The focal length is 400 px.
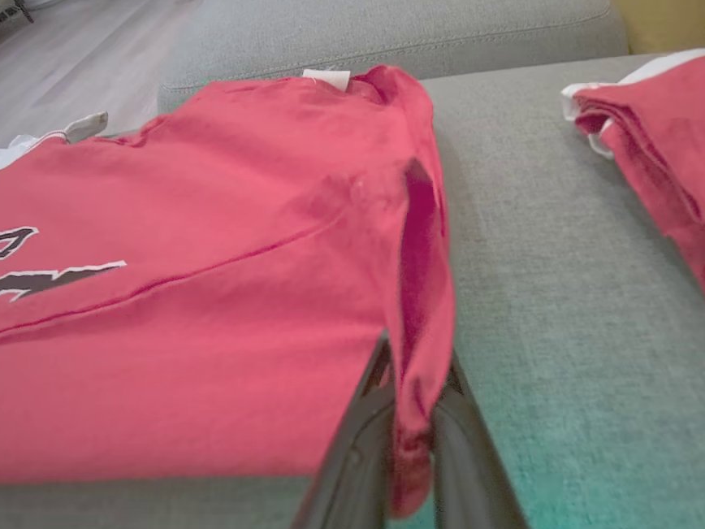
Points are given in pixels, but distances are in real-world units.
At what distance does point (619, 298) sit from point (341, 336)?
9.7 cm

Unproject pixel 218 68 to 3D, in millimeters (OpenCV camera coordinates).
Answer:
(-140, -207, 466)

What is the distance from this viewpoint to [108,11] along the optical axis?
7.324 feet

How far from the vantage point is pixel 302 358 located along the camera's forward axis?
13.2 cm

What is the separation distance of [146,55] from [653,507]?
6.383ft

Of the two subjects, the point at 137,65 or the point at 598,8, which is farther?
the point at 137,65

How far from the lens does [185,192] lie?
207 millimetres

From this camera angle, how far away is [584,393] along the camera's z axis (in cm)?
10.9

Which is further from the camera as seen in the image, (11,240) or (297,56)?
(297,56)

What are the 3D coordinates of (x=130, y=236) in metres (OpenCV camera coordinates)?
(-0.099, -0.012, 0.195)

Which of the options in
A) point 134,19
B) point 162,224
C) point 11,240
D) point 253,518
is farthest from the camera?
point 134,19

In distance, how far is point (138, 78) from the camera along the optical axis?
1497 mm

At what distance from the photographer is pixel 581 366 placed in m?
0.115

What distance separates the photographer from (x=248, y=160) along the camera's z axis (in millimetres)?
214

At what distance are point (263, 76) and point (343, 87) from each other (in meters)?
0.246

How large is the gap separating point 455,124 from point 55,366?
0.699 feet

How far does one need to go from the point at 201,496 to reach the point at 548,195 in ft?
0.558

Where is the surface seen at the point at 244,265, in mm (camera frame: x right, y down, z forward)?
(-39, 1, 153)

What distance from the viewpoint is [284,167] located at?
20.1cm

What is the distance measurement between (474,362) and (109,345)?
130 mm

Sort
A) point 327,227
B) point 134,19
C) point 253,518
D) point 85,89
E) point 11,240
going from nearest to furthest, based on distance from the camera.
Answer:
1. point 253,518
2. point 327,227
3. point 11,240
4. point 85,89
5. point 134,19

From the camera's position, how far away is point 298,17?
473 mm

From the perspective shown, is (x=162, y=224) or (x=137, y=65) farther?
(x=137, y=65)
